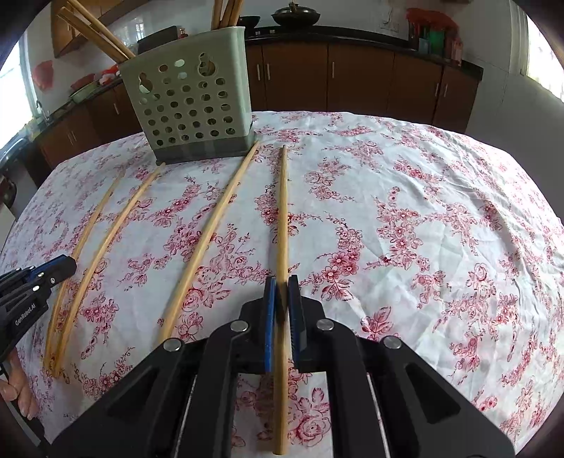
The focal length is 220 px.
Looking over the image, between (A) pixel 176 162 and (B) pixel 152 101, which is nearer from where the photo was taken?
(B) pixel 152 101

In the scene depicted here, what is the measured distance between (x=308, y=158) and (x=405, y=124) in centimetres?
21.7

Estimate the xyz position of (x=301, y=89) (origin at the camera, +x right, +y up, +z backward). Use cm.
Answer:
(11.9, 83.5, -111.2)

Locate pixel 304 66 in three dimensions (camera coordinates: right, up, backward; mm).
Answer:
(129, 934, -993)

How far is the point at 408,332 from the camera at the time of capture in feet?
0.34

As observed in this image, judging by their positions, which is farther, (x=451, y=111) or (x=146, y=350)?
(x=451, y=111)

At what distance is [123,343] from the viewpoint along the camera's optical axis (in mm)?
102

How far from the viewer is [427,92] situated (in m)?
0.97

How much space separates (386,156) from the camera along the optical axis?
0.22 meters

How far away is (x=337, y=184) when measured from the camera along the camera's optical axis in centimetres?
19.1

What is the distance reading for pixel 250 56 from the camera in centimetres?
94.8

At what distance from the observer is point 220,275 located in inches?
5.38

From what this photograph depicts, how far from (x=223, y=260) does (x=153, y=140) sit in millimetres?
181

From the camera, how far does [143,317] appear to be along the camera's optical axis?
116 mm

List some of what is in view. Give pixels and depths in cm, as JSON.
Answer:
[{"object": "holder", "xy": [190, 102], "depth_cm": 17.7}]

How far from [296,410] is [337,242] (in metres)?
0.11

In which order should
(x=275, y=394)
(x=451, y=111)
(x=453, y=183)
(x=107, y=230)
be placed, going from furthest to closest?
(x=451, y=111) → (x=453, y=183) → (x=107, y=230) → (x=275, y=394)

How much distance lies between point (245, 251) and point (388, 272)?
99 mm
